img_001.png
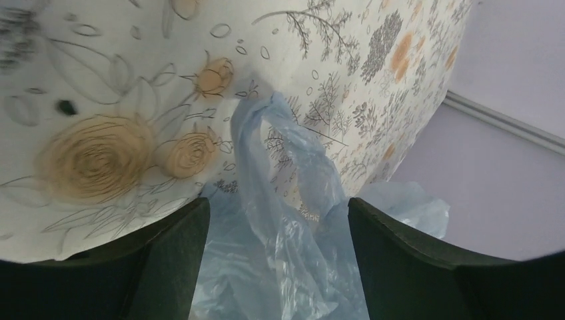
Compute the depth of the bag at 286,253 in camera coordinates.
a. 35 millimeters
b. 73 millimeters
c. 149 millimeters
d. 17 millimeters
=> c
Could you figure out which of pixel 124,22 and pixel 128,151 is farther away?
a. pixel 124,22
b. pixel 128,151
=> b
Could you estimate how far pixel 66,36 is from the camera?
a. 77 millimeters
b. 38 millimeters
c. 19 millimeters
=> a
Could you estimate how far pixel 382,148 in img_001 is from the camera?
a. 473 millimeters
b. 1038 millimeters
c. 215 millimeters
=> a
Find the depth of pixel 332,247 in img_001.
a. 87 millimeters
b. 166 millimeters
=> b
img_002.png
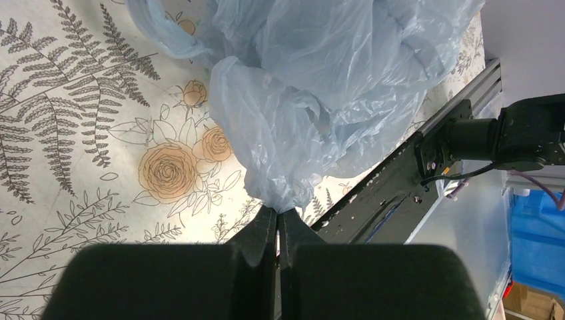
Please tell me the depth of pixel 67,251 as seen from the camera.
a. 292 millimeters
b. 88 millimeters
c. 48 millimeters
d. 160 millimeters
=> d
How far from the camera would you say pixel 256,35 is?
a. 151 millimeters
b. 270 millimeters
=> a
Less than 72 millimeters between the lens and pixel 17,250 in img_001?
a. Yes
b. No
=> b
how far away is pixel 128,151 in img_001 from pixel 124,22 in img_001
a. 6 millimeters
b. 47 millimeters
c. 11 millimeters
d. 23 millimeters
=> b
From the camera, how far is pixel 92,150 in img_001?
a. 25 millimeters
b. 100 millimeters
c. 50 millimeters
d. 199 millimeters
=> b
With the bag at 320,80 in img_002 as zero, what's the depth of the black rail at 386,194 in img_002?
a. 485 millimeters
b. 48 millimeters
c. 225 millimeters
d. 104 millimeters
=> c
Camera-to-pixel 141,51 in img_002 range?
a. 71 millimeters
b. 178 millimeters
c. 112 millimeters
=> b
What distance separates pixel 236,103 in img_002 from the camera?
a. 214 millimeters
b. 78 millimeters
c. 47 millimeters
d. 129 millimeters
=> d
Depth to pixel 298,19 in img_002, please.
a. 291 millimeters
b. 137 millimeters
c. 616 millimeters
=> b
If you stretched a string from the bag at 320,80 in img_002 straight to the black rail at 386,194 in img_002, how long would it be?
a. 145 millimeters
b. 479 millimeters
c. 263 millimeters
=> c
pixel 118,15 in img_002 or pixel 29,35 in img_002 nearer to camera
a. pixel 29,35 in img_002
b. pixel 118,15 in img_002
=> a
